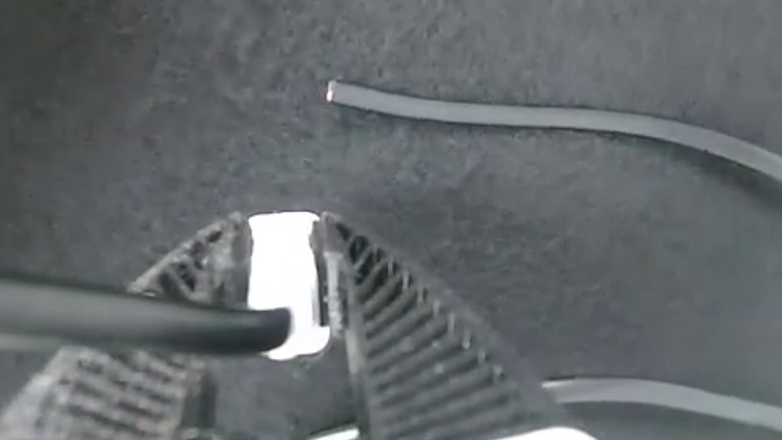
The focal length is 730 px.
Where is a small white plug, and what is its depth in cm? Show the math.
Location: (281, 282)
Edges: (247, 289), (318, 282)
Span in the image = √((318 − 247)² + (289 − 282)²) = 71 px
Actual span ≈ 1.1 cm
Depth = focal length × actual span ÷ span in the image = 730 × 1.1 ÷ 71 = 11.3 cm
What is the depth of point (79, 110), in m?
0.159
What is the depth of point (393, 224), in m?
0.163
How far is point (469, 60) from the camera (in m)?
0.165
